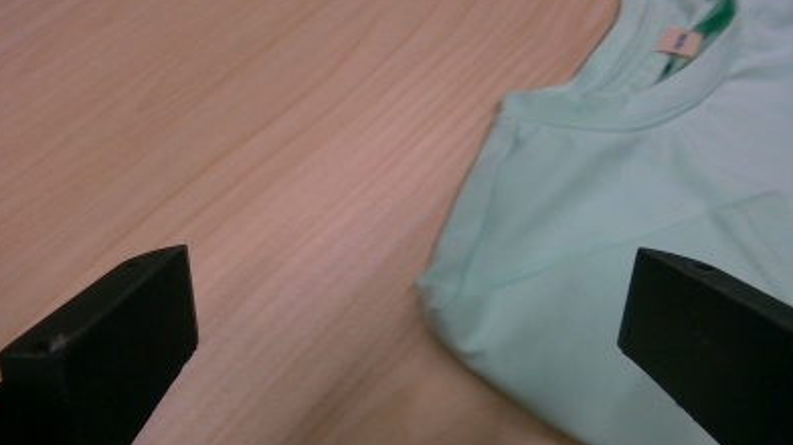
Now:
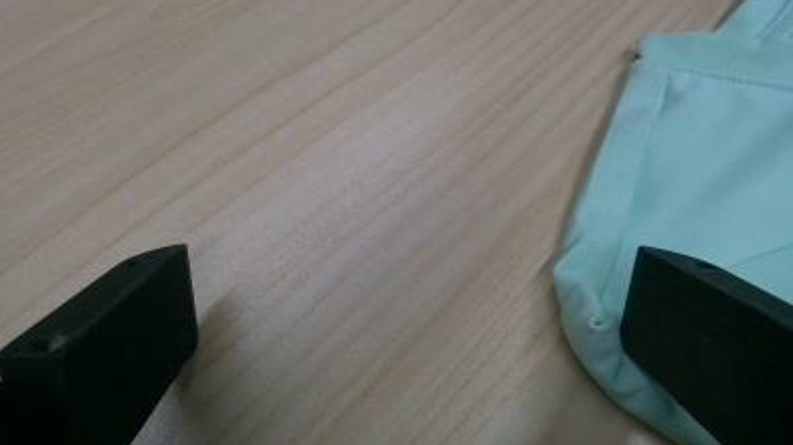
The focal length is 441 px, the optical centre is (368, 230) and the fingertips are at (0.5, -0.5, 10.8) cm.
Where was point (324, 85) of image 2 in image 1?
[264, 152]
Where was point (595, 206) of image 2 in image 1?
[454, 234]
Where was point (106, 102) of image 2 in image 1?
[106, 179]
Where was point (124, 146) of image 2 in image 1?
[120, 212]
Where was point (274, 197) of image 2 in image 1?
[226, 241]
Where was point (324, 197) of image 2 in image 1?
[262, 238]
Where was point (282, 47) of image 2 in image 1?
[233, 124]
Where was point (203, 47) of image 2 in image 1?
[175, 129]
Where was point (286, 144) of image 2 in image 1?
[235, 200]
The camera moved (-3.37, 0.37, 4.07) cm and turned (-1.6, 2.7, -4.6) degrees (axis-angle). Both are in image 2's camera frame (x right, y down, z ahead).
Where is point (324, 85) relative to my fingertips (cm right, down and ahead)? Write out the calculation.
Match in image 1: (264, 152)
Lens distortion: small
With the camera's turn undone = (264, 152) rotated by (1.6, -2.7, 4.6) degrees = (248, 129)
Parallax in x = 248 − 324 = -76 px
Pixels from centre = 248 − 368 = -120 px
Depth = (focal length × move right − pixels from centre × move ahead) / parallax = (441 × (-3.37) − (-120) × 4.07) / (-76) = (-1486.17 − (-488.4)) / (-76) = -997.77 / (-76) = 13.1 cm
Right of the camera = (x − centre x) × depth / focal length = (324 − 368) × 13.1 / 441 = -1.3 cm
Down from the camera = (y − centre y) × depth / focal length = (85 − 230) × 13.1 / 441 = -4.3 cm
From the fingertips = (right, down, depth) − fingertips = (-1.3, -4.3, 13.1) − (0.5, -0.5, 10.8) = (-1.8, -3.8, 2.3) cm
If I closed now, would that point be between the fingertips? no
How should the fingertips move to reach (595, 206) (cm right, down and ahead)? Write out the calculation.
Match in image 1: (454, 234)
Lens distortion: small
With the camera's turn undone = (454, 234) rotated by (1.6, -2.7, 4.6) degrees = (433, 228)
Parallax in x = 433 − 595 = -162 px
Pixels from centre = 433 − 368 = 65 px
Depth = (focal length × move right − pixels from centre × move ahead) / parallax = (441 × (-3.37) − 65 × 4.07) / (-162) = (-1486.17 − 264.55) / (-162) = -1750.72 / (-162) = 10.8 cm
Right of the camera = (x − centre x) × depth / focal length = (595 − 368) × 10.8 / 441 = 5.6 cm
Down from the camera = (y − centre y) × depth / focal length = (206 − 230) × 10.8 / 441 = -0.6 cm
From the fingertips = (right, down, depth) − fingertips = (5.6, -0.6, 10.8) − (0.5, -0.5, 10.8) = (5.1, -0.1, 0.0) cm
If I closed now, would that point be between the fingertips? no
